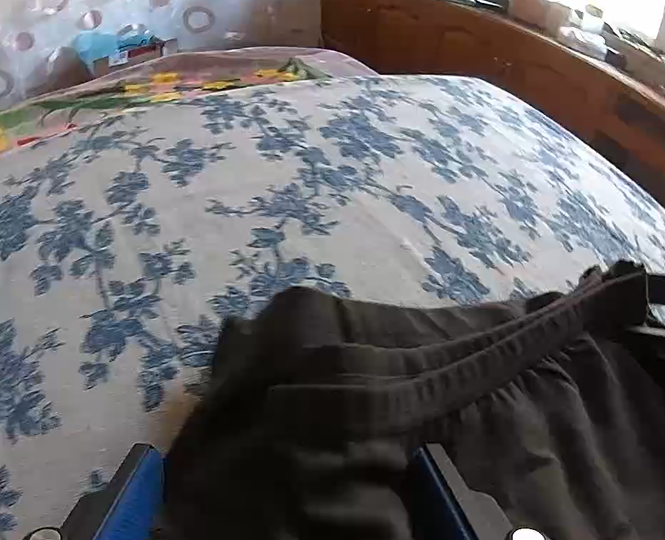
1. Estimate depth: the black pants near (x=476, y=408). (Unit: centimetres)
Estimated at 12.6 cm.
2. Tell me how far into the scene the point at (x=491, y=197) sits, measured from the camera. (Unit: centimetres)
The depth is 24.7 cm.
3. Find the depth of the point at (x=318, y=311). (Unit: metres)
Looks like 0.133 m.
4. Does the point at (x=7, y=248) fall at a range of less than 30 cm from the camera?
yes
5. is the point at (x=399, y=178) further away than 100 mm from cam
yes
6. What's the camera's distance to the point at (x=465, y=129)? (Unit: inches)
It's roughly 12.4 in from the lens.
